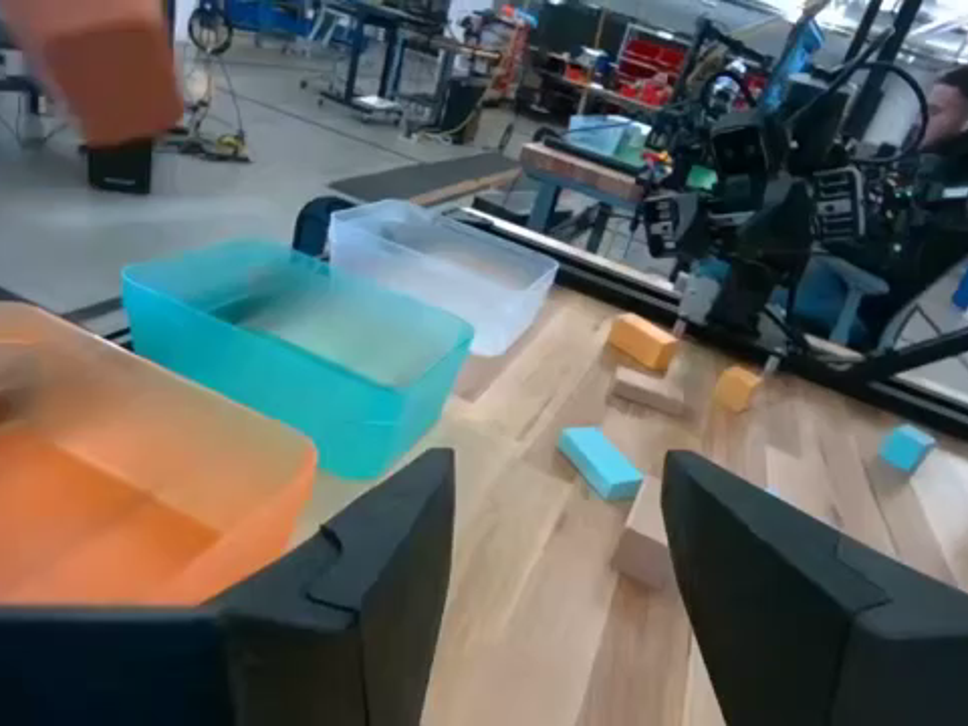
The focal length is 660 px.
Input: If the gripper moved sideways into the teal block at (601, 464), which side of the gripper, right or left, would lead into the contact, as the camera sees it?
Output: right
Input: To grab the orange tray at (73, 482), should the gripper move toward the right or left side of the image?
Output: left
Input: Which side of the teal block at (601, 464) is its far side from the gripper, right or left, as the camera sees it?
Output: right
